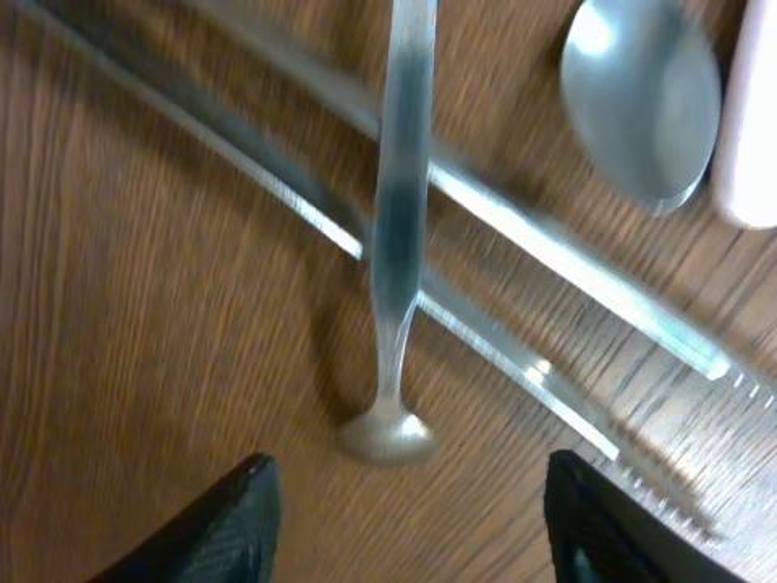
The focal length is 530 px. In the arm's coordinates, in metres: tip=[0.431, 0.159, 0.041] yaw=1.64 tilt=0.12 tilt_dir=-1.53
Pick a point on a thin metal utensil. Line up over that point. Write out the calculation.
Thin metal utensil: pixel (387, 436)
Going straight down, the gripper lands at: (435, 341)
Gap right in the image ≈ -0.013 m
Gap up in the image ≈ -0.033 m
Image right, in the arm's axes = (cos(yaw), sin(yaw)) = (cos(1.64), sin(1.64)) = (-0.069, 0.998)
Image up, in the arm's axes = (-sin(yaw), cos(yaw)) = (-0.998, -0.069)
Move = gap right * image right + gap up * image up = -0.013 * (-0.069, 0.998) + (-0.033) * (-0.998, -0.069) = (0.034, -0.011) m
Target = tip + move = (0.431, 0.159) + (0.034, -0.011) = (0.465, 0.148) m
Distance to move = sqrt(0.034^2 + (-0.011)^2) = 0.036 m
Lined up before moving (within 0.02 m)? 0.036 >= 0.02, so no
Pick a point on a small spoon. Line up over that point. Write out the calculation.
Small spoon: pixel (638, 63)
Going straight down, the gripper lands at: (435, 341)
Gap right in the image ≈ 0.039 m
Gap up in the image ≈ 0.068 m
Image right, in the arm's axes = (cos(yaw), sin(yaw)) = (cos(1.64), sin(1.64)) = (-0.069, 0.998)
Image up, in the arm's axes = (-sin(yaw), cos(yaw)) = (-0.998, -0.069)
Move = gap right * image right + gap up * image up = 0.039 * (-0.069, 0.998) + 0.068 * (-0.998, -0.069) = (-0.071, 0.034) m
Target = tip + move = (0.431, 0.159) + (-0.071, 0.034) = (0.360, 0.193) m
Distance to move = sqrt((-0.071)^2 + 0.034^2) = 0.079 m
Lined up before moving (within 0.02 m)? 0.079 >= 0.02, so no
